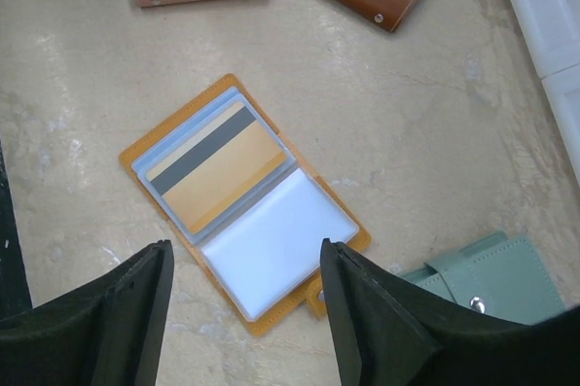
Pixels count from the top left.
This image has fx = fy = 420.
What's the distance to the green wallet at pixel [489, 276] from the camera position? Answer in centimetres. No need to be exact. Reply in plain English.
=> The green wallet at pixel [489, 276] sits 26 centimetres from the camera.
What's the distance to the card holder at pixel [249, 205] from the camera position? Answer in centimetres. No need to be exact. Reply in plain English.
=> The card holder at pixel [249, 205] sits 29 centimetres from the camera.
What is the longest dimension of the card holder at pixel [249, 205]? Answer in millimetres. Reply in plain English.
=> Tip to tip, the card holder at pixel [249, 205] measures about 151 millimetres.
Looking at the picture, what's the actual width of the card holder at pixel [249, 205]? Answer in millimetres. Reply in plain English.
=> The physical width of the card holder at pixel [249, 205] comes out to 103 millimetres.
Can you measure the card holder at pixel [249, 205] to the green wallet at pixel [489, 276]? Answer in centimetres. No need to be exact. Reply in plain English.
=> The 3D distance between the card holder at pixel [249, 205] and the green wallet at pixel [489, 276] comes to 16 centimetres.
